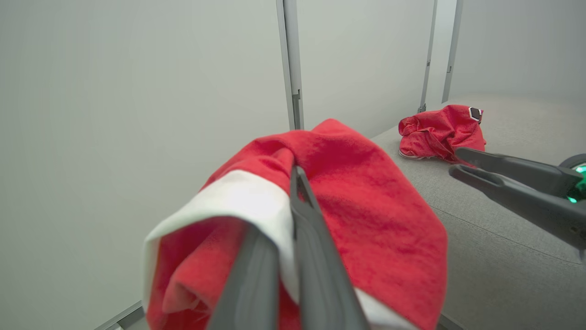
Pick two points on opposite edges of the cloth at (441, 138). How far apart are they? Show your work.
Real span ~ 11.0 cm
Edges: (441, 109), (442, 159)
Span in the image = sqrt((442 - 441)**2 + (159 - 109)**2) = 50 px
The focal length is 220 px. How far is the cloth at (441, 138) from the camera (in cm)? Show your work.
Distance = focal length * real span / span in the image = 220 * 11.0 / 50 = 48.4 cm
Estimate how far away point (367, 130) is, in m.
1.132
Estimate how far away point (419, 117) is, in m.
0.530
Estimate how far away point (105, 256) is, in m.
0.503
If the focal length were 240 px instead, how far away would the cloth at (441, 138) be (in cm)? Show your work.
Distance = focal length * real span / span in the image = 240 * 11.0 / 50 = 52.8 cm
